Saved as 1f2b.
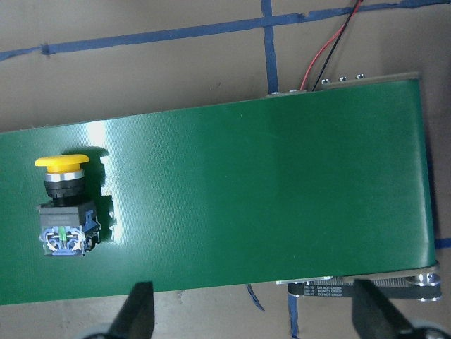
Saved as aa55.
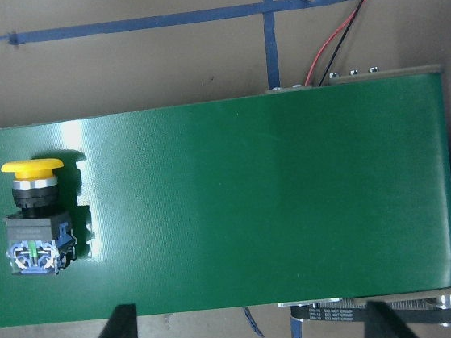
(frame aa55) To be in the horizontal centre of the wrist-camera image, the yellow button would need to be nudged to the right.
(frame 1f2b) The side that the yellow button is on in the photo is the left.
